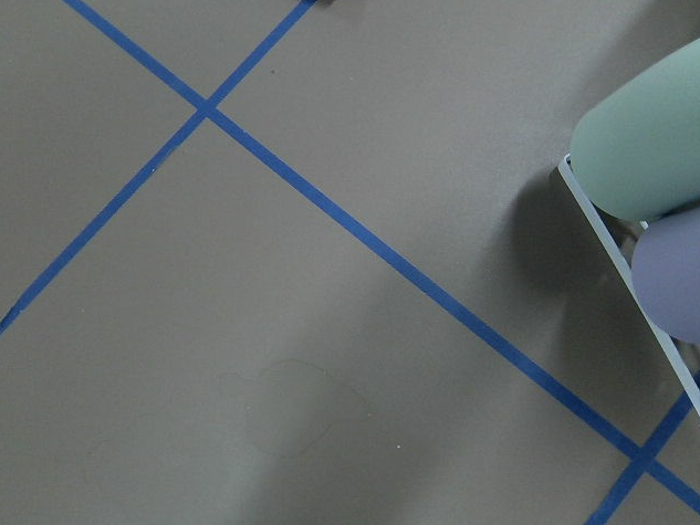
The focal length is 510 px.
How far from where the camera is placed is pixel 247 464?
0.349m

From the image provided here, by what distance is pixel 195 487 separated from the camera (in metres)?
0.349

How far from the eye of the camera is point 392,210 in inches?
14.76

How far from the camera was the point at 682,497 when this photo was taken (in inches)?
12.69

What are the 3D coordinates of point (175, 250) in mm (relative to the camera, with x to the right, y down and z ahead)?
(-131, -9, 382)

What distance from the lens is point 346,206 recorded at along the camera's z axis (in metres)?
0.378

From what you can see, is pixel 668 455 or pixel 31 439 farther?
pixel 31 439

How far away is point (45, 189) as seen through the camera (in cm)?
40.0

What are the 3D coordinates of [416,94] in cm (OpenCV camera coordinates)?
(5.1, -12.9, 39.1)

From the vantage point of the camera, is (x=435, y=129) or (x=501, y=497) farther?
(x=435, y=129)

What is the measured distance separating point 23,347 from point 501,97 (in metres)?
0.403

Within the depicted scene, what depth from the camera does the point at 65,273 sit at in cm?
38.6

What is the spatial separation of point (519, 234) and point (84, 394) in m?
0.332

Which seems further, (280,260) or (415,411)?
(280,260)

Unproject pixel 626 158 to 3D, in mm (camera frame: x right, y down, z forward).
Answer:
(147, -55, 270)

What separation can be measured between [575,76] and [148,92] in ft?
1.093

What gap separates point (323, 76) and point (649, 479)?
0.364 meters

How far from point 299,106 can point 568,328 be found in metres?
0.257

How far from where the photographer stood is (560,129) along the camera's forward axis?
0.376m

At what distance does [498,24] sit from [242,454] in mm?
373

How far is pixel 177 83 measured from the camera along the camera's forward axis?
41.0 centimetres
